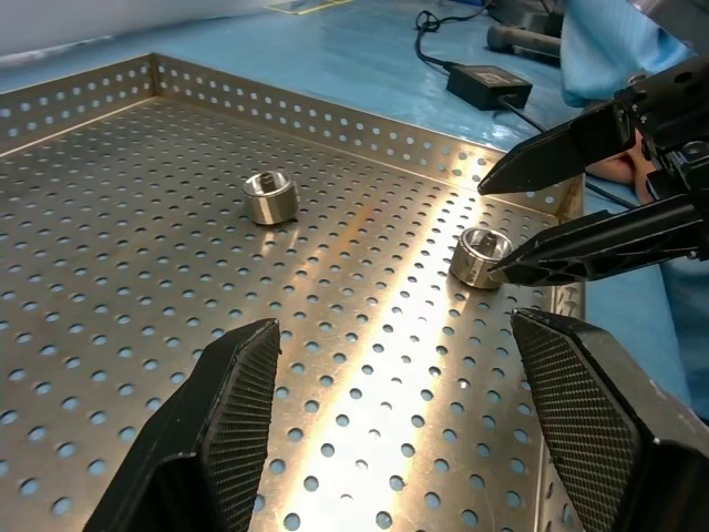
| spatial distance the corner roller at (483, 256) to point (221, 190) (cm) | 19 |
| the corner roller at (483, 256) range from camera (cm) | 25 |
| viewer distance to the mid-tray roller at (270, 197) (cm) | 27 |
